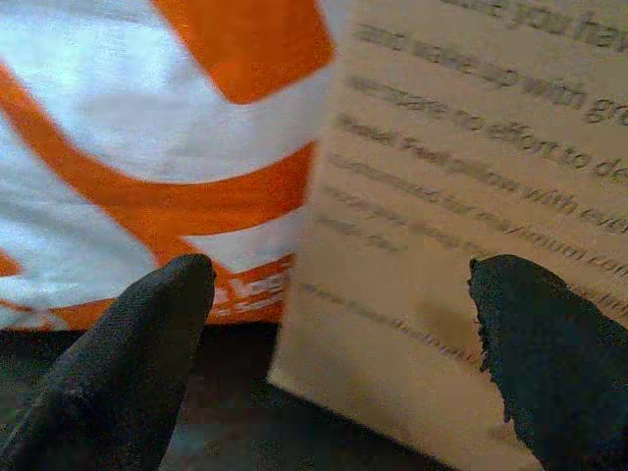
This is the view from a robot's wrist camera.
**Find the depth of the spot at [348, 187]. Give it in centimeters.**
15.0 cm

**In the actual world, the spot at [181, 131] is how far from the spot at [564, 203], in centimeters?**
14.3 cm

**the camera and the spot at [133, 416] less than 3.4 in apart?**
yes

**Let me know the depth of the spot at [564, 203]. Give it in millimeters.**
122 mm

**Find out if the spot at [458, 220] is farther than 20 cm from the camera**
no

